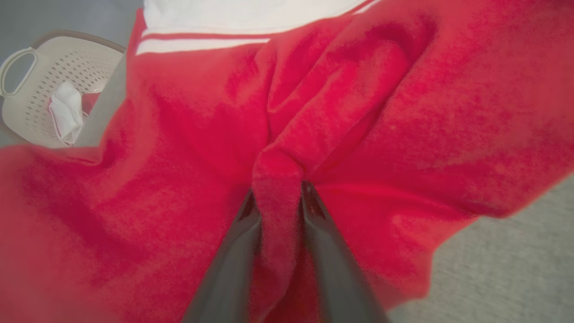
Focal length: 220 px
Range to the point at (67, 36)?
[1] 39.9 cm
[2] 76.8 cm
[3] 10.8 cm
[4] 20.8 cm
[1]
What is the distance between the camera and the pale perforated basket at pixel (45, 72)?
[1] 14.4 cm
[2] 24.9 cm
[3] 42.9 cm
[4] 74.0 cm
[3]
distance camera the point at (90, 79)
[1] 45.6 cm
[2] 30.8 cm
[1]
What's the depth of the point at (46, 44) in this frame?
[1] 40.7 cm
[2] 80.4 cm
[1]
depth from camera for the point at (87, 85)
[1] 46.1 cm
[2] 21.0 cm
[1]
distance from camera to the point at (81, 49)?
[1] 188.9 cm
[2] 19.7 cm
[3] 41.8 cm
[4] 88.9 cm
[3]
How far away from the viewer does the point at (525, 293) sit?
[1] 5.2 cm
[2] 8.5 cm
[2]
